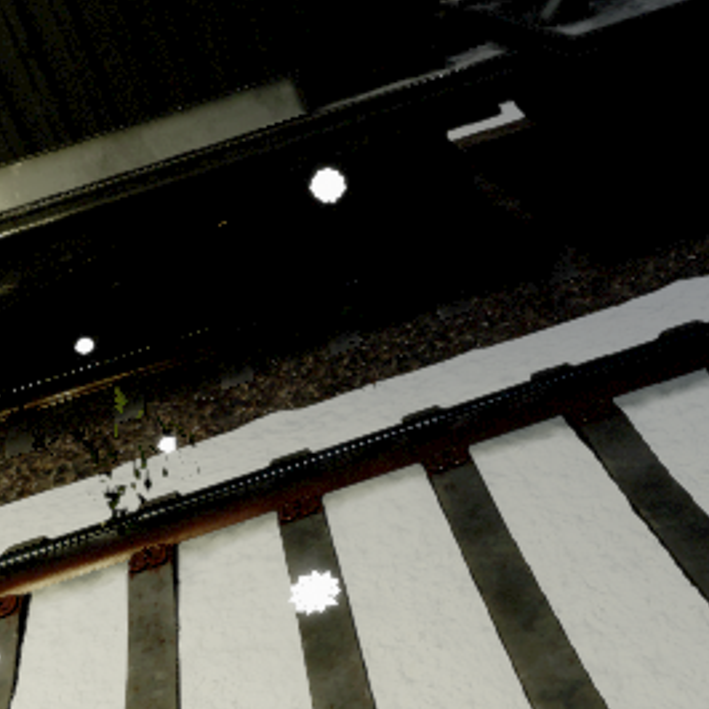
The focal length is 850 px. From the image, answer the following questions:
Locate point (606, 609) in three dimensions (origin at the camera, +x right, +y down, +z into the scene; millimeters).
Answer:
(974, 987, 3333)

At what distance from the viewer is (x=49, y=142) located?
17.1ft

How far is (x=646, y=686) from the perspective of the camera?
300 centimetres

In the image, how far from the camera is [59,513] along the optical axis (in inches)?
197

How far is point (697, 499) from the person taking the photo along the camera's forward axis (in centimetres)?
370

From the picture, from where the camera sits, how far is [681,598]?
3.28 m

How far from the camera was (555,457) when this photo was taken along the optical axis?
4145mm

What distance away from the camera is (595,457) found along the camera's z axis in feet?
13.3

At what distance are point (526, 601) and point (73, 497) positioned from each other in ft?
9.82

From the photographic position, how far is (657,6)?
5265 mm

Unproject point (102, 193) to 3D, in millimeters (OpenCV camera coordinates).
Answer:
(-1541, -984, 5171)

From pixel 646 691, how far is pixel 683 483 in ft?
3.60

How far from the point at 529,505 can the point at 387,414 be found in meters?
1.26

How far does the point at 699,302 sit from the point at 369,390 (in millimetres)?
2067

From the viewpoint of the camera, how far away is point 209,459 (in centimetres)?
506

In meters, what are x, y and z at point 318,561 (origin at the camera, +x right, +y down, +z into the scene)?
(-0.17, 0.95, 3.90)
